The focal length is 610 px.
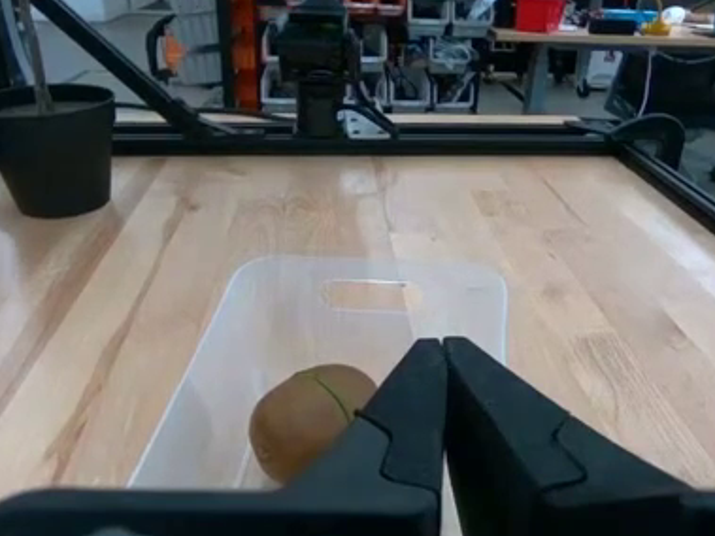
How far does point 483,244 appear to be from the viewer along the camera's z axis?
0.530 m

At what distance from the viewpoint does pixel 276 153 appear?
0.722 m

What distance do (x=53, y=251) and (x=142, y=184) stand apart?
0.152 meters

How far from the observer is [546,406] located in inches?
2.96

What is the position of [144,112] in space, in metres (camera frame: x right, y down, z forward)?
(-0.263, -0.193, 0.759)

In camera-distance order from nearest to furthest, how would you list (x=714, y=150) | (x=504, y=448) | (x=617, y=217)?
(x=504, y=448) < (x=617, y=217) < (x=714, y=150)

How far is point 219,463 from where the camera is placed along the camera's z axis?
31.3cm

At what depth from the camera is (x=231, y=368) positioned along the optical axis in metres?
0.378

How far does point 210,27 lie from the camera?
256.5cm

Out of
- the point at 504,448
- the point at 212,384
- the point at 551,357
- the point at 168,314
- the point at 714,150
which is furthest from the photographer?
the point at 714,150

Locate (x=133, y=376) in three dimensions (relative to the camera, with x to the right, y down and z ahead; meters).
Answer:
(-0.133, 0.065, 0.369)

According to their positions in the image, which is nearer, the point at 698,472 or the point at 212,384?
the point at 698,472

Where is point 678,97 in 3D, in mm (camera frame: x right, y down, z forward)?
(1447, -770, 2669)

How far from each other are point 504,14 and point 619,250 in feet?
6.530

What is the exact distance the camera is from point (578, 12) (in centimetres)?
232.1

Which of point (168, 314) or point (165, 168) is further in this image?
point (165, 168)

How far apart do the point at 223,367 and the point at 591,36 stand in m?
2.185

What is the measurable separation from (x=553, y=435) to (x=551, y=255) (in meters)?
0.471

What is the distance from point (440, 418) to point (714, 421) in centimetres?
34.1

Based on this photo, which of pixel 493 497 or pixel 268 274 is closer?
pixel 493 497

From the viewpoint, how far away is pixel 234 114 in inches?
31.50

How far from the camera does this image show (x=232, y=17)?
240.3 centimetres

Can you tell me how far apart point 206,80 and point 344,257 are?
2.404 metres
